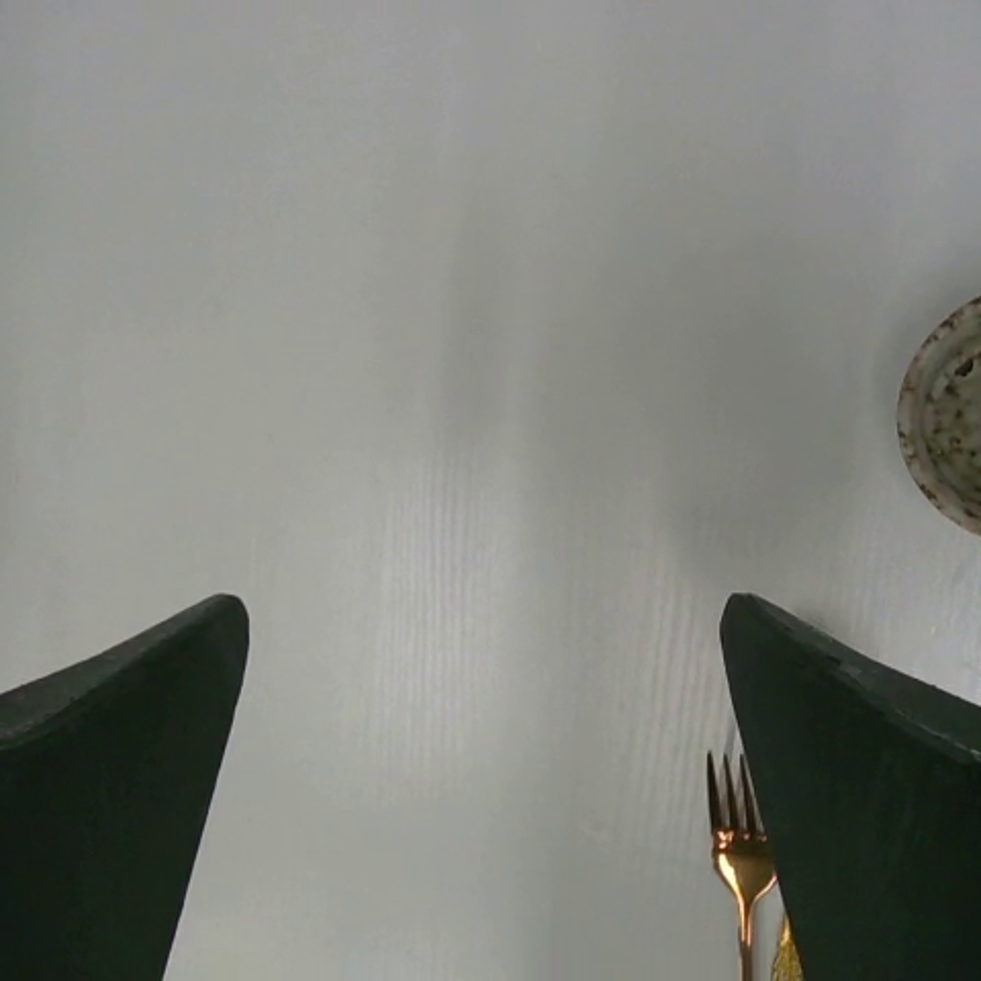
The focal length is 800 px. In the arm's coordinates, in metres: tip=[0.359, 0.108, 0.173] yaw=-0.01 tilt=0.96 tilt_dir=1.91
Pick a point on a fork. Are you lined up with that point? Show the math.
Fork: pixel (740, 853)
Spot straight below the gripper: (674, 559)
Offset right in the picture ≈ 0.023 m
Offset up in the picture ≈ -0.104 m
Picture right, in the arm's axes = (cos(yaw), sin(yaw)) = (cos(-0.01), sin(-0.01)) = (1.000, -0.010)
Picture up, in the arm's axes = (-sin(yaw), cos(yaw)) = (0.010, 1.000)
Move = offset right · picture right + offset up · picture up = 0.023 · (1.000, -0.010) + (-0.104) · (0.010, 1.000) = (0.022, -0.104) m
Target = tip + move = (0.359, 0.108) + (0.022, -0.104) = (0.381, 0.004) m
Length of the move = √(0.022² + (-0.104)²) = 0.106 m
Lined up (within 0.02 m)? 0.106 ≥ 0.02, so no
